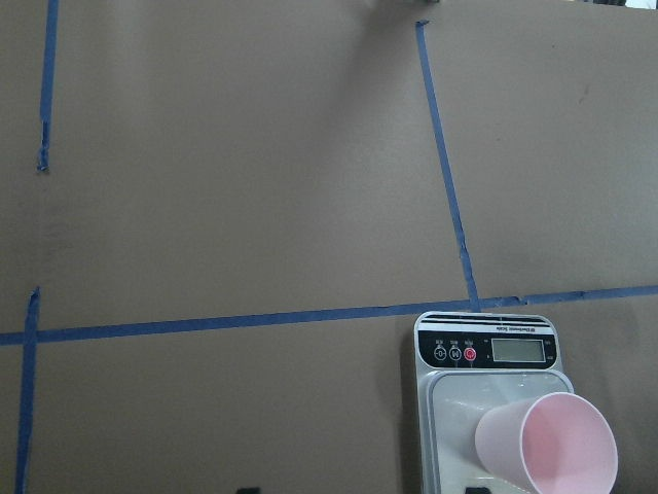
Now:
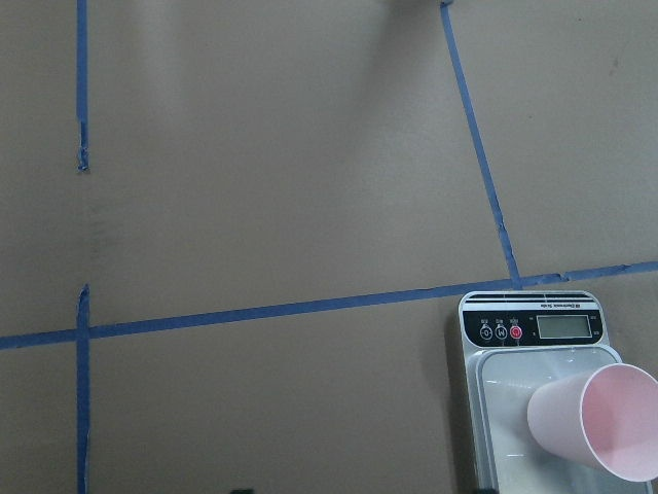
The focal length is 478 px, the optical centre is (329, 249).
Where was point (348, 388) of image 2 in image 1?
[299, 403]
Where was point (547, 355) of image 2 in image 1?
[499, 378]
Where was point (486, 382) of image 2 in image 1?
[437, 403]
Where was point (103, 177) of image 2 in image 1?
[62, 179]
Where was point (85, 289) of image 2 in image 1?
[36, 292]
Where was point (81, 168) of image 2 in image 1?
[40, 168]
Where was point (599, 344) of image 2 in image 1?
[552, 369]
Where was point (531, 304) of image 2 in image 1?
[486, 326]
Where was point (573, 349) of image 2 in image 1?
[525, 373]
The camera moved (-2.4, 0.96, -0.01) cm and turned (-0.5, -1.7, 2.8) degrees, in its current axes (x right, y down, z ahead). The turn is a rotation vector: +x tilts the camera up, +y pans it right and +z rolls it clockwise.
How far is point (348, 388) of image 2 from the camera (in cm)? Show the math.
In image 1: (299, 403)
Lens distortion: small
Without the rotation = (299, 403) rotated by (0.5, 1.7, -2.8) degrees = (321, 399)
Shift in x = 321 - 348 = -27 px
Pixels from centre = 321 - 329 = -8 px
Depth = (focal length × move right - pixels from centre × move ahead) / shift = (478 × (-2.4) - (-8) × (-0.01)) / (-27) = (-1147.2 - 0.08) / (-27) = -1147.28 / (-27) = 42.5 cm
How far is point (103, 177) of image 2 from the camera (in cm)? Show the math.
In image 1: (62, 179)
Lens distortion: small
Without the rotation = (62, 179) rotated by (0.5, 1.7, -2.8) degrees = (77, 188)
Shift in x = 77 - 103 = -26 px
Pixels from centre = 77 - 329 = -252 px
Depth = (focal length × move right - pixels from centre × move ahead) / shift = (478 × (-2.4) - (-252) × (-0.01)) / (-26) = (-1147.2 - 2.52) / (-26) = -1149.72 / (-26) = 44.2 cm
